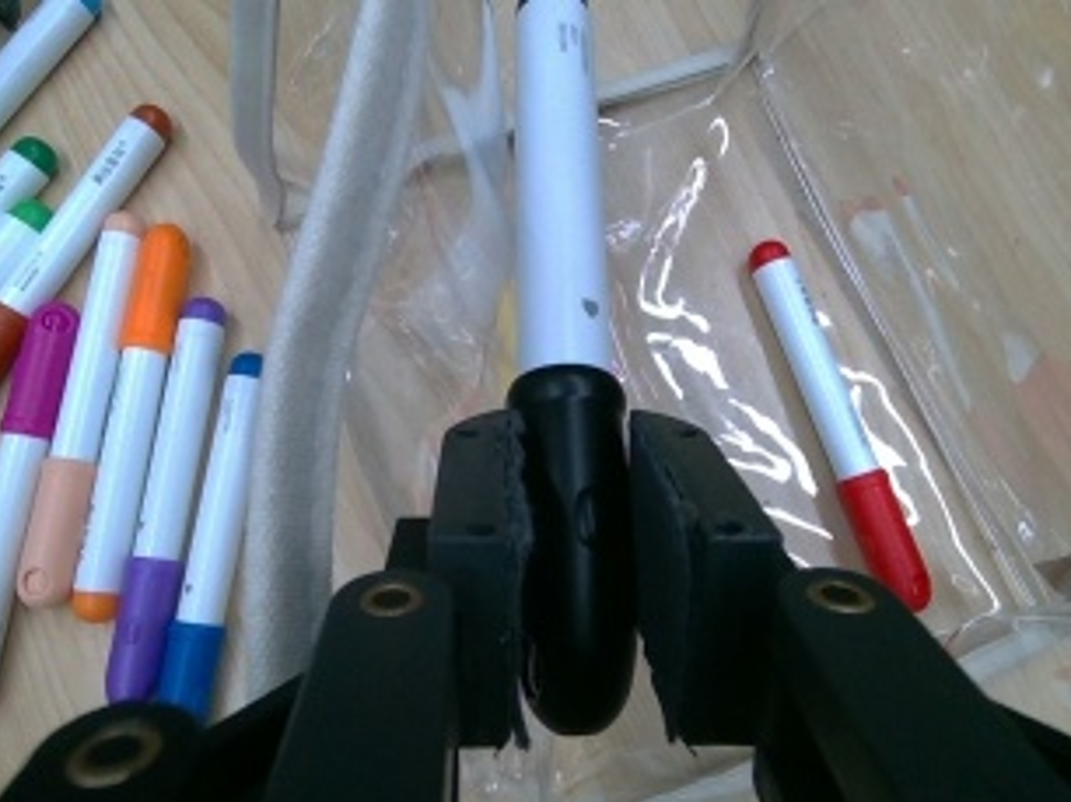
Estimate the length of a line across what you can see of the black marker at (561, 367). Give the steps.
True size: about 1.5 cm
Opposite edges: (518, 369), (609, 365)
Apparent size = sqrt((609 - 518)^2 + (369 - 365)^2) = 91 px
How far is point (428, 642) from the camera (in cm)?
6.6
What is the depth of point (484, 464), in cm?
9.4
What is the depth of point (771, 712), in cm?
7.6
